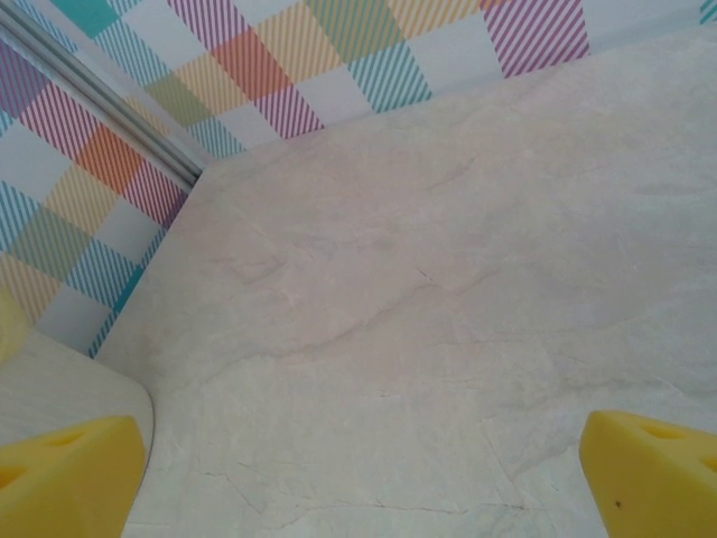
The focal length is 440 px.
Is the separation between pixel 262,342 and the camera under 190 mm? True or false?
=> False.
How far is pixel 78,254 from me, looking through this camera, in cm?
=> Roughly 70.0 cm.
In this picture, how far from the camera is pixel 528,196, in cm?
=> Roughly 38.6 cm.
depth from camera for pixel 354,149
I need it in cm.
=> Roughly 57.5 cm.
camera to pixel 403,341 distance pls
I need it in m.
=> Roughly 0.376 m.
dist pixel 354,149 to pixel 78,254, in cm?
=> Roughly 47.8 cm.
